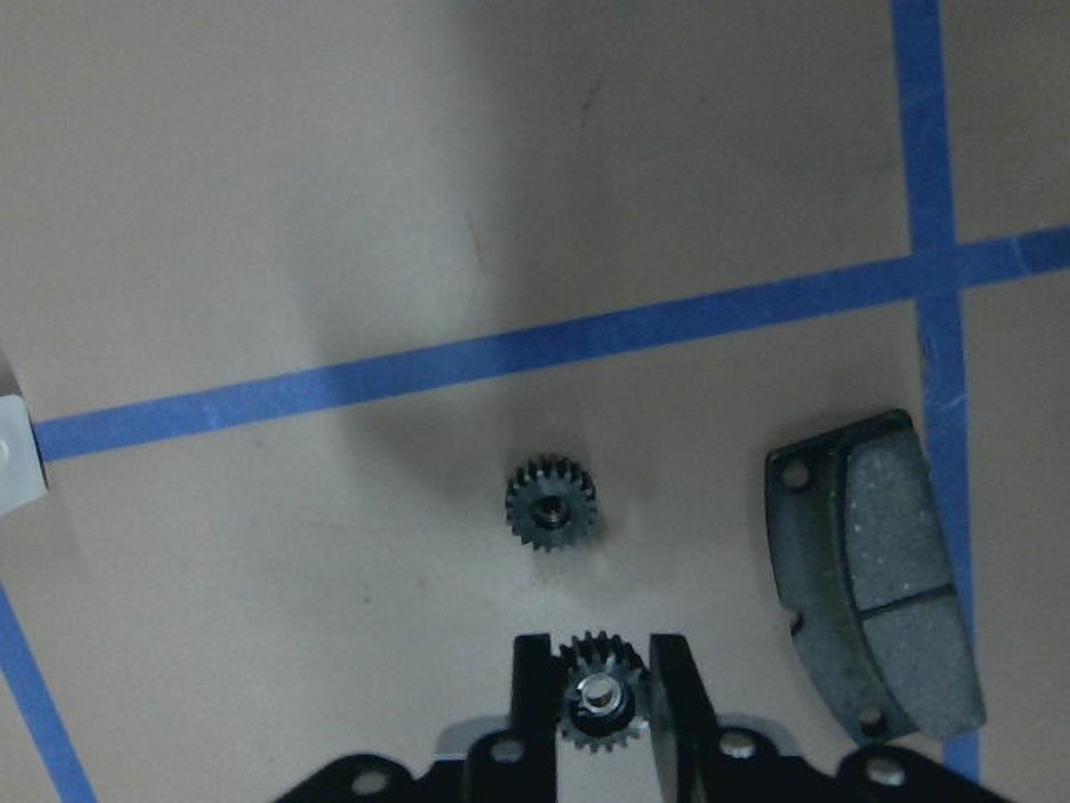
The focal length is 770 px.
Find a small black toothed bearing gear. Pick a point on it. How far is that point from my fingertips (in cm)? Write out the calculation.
Where the fingertips would meet: pixel (599, 682), depth ≈ 16.0 cm
Small black toothed bearing gear: pixel (552, 509), depth ≈ 18.5 cm
Forward = object depth - fingertip depth = 18.5 - 16.0 = 2.5 cm
Right of the fingertips ≈ -0.9 cm
Down from the fingertips ≈ -3.2 cm
Distance = √(forward² + right² + down²) = √(2.5² + (-0.9)² + (-3.2)²) = 4.2 cm
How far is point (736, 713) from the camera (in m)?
0.206
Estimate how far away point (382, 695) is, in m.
0.202
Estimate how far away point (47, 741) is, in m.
0.207
